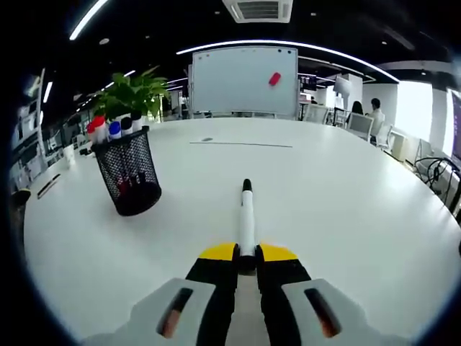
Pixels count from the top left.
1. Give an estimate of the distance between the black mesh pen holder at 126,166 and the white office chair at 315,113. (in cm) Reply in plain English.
They're about 253.2 cm apart.
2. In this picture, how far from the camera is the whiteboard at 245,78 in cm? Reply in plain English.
It's roughly 103.9 cm from the lens.
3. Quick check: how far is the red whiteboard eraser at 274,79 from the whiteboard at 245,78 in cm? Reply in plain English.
23.1 cm or so.
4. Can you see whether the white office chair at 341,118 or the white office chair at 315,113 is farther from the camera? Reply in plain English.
My answer is the white office chair at 341,118.
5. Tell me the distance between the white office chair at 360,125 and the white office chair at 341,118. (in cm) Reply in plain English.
I'd say 110.7 cm.
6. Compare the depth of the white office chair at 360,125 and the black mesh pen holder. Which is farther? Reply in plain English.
My answer is the white office chair.
